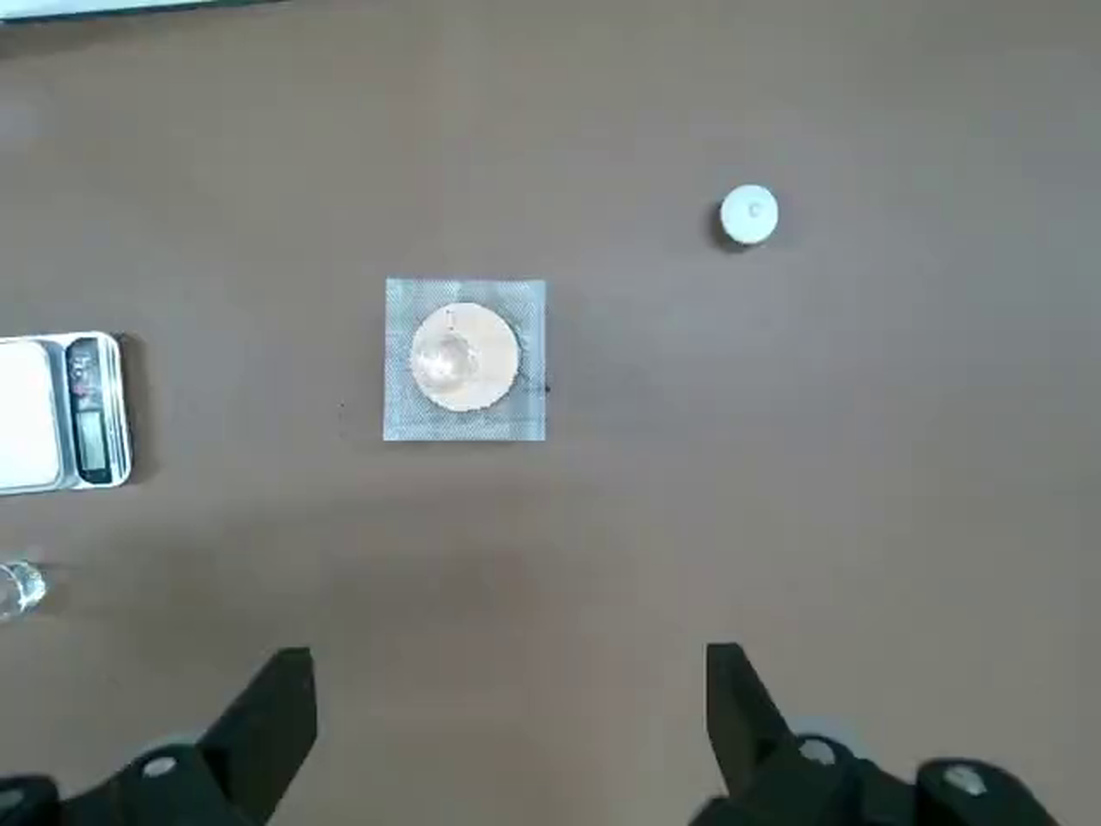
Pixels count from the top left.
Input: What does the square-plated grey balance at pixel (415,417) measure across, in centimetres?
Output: Looks like 12 centimetres.
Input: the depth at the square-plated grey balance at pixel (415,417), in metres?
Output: Close to 0.52 metres.
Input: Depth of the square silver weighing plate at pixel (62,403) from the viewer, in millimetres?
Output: The depth is 625 millimetres.
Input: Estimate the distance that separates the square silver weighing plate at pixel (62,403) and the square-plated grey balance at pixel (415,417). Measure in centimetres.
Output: Approximately 37 centimetres.
